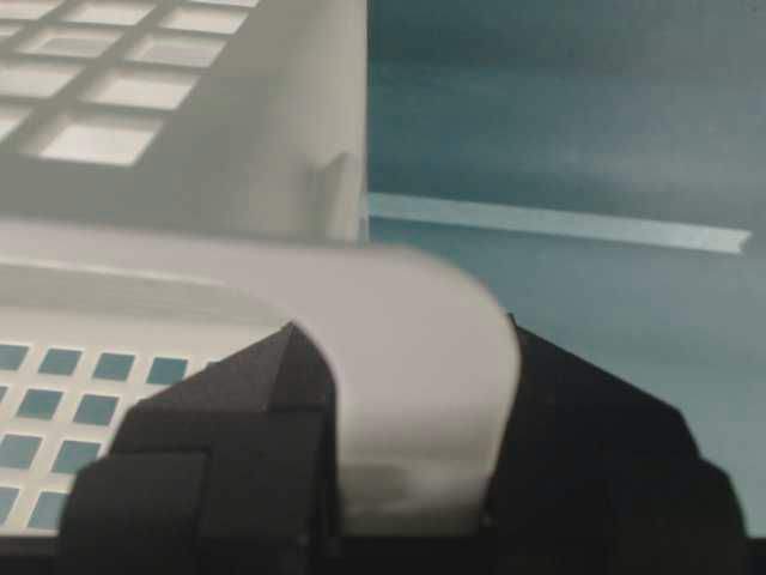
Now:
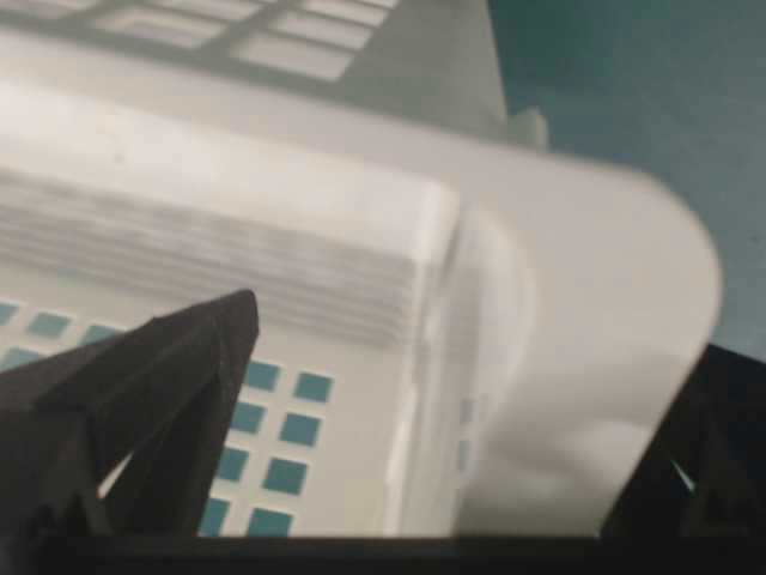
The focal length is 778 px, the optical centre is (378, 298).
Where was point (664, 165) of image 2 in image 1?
[467, 25]
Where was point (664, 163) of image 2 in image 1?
[466, 23]
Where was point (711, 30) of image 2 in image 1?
out of view
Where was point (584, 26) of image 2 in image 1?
out of view
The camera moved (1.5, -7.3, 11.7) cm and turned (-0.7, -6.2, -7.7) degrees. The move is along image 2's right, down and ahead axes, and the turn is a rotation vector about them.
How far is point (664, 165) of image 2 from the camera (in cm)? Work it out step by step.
In image 1: (467, 25)
Lens distortion: small
Without the rotation = (467, 25) rotated by (0.7, 6.2, 7.7) degrees = (592, 29)
Disparity in y = 29 - 165 = -136 px
Pixels from centre = 29 - 298 = -269 px
Depth = (focal length · move down - pixels from centre · move ahead) / disparity = (778 · (-7.3) - (-269) · 11.7) / (-136) = (-5679.4 - (-3147.3)) / (-136) = -2532.1 / (-136) = 18.6 cm
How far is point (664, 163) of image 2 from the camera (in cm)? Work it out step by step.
In image 1: (466, 23)
Lens distortion: small
Without the rotation = (466, 23) rotated by (0.7, 6.2, 7.7) degrees = (591, 27)
Disparity in y = 27 - 163 = -136 px
Pixels from centre = 27 - 298 = -271 px
Depth = (focal length · move down - pixels from centre · move ahead) / disparity = (778 · (-7.3) - (-271) · 11.7) / (-136) = (-5679.4 - (-3170.7)) / (-136) = -2508.7 / (-136) = 18.4 cm
